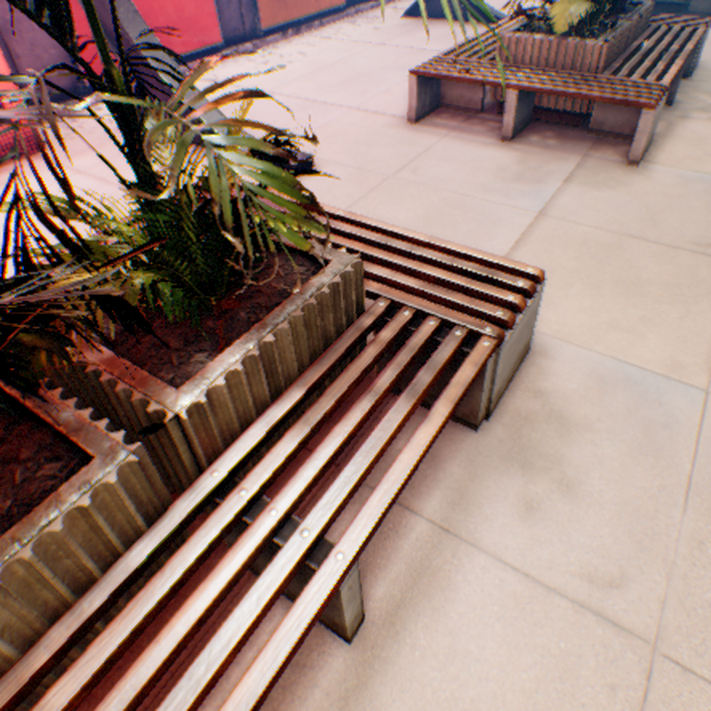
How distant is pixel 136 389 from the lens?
194cm

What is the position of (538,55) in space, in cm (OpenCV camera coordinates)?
(204, -335, 538)

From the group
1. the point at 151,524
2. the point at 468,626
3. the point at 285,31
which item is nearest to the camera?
the point at 151,524

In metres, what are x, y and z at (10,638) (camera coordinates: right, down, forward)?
(-1.01, 0.82, 1.60)

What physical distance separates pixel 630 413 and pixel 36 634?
2804mm

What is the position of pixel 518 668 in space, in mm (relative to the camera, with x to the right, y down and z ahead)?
(620, 1177, 2037)

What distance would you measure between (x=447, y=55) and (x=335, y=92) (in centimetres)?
174

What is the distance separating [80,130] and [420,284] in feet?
19.3

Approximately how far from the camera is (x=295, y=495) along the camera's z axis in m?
1.91

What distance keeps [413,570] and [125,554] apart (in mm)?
1179

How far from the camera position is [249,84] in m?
7.51

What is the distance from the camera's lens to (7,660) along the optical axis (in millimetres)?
1636

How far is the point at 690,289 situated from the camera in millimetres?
3547

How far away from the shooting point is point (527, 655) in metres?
2.06

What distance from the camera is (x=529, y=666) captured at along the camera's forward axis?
2038mm

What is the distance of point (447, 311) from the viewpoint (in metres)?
2.58

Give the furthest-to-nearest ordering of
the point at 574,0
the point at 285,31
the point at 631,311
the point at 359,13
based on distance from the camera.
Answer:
1. the point at 359,13
2. the point at 285,31
3. the point at 574,0
4. the point at 631,311

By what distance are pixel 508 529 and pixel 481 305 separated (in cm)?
107

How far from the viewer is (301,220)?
1.76 meters

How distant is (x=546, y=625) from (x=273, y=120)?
614cm

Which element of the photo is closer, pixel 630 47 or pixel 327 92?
pixel 630 47

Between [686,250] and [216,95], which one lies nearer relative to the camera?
[686,250]

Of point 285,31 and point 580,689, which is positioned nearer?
point 580,689
